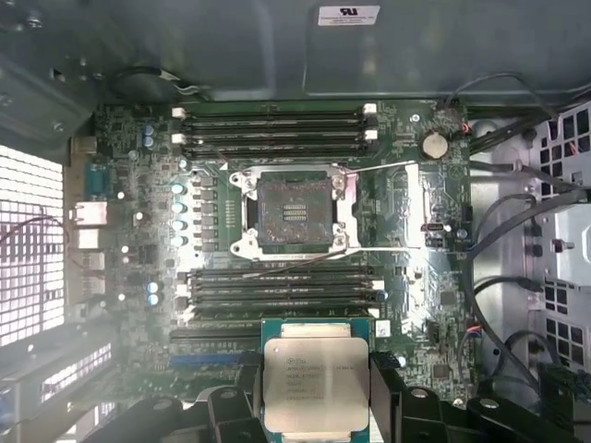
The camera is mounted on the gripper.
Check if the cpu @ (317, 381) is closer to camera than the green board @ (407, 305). Yep
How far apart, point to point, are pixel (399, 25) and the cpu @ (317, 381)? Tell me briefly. Straight line: 184 mm.
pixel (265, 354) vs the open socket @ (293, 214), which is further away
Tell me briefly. Probably the open socket @ (293, 214).
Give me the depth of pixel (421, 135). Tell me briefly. Approximately 297 mm.
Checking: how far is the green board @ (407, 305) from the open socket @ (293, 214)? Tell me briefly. Roughly 117 mm.
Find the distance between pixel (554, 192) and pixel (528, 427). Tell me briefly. Roughly 259 mm in a straight line.
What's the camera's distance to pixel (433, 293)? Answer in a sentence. Pixel (433, 293) sits about 294 mm away.
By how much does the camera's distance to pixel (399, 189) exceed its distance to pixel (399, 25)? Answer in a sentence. I'd say 101 mm.
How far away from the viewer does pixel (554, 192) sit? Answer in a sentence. It's 288 mm away.
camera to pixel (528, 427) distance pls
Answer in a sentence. Its depth is about 90 mm.
